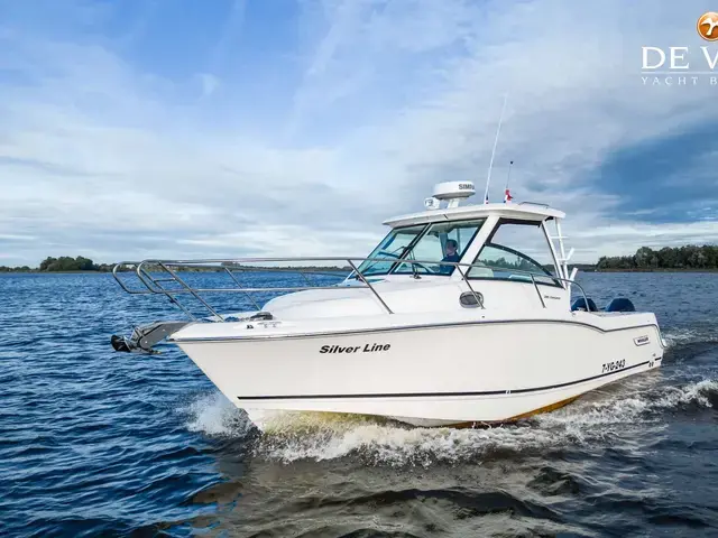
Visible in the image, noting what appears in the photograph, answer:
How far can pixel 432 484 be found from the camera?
16.5 feet

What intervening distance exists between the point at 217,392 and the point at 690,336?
12.2 m

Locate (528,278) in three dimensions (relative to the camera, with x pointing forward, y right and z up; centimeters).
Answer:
(723, 240, -13)

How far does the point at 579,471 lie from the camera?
213 inches

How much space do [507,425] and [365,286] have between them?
8.43ft

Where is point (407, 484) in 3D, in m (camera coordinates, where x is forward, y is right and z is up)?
(5.03, 0.48, -2.12)

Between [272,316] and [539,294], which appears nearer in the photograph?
[272,316]

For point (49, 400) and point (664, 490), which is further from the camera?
point (49, 400)

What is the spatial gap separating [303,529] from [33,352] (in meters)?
11.2

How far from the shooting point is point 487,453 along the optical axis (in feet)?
18.7

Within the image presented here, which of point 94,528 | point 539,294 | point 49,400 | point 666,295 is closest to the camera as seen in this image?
point 94,528

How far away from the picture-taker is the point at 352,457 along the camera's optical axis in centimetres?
561

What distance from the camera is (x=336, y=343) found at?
5.42m

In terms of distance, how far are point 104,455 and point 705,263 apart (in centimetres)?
8397

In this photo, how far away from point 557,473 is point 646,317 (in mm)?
5152

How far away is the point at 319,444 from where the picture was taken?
5.88 metres

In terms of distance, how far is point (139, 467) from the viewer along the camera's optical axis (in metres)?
5.70

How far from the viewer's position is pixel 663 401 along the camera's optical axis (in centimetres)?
794

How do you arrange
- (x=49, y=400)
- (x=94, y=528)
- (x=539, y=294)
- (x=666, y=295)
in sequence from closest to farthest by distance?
(x=94, y=528), (x=539, y=294), (x=49, y=400), (x=666, y=295)

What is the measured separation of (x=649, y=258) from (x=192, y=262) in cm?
7933

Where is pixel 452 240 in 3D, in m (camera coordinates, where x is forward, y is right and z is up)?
(7.26, 1.32, 0.40)

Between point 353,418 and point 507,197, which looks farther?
point 507,197

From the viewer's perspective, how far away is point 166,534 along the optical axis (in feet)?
14.0
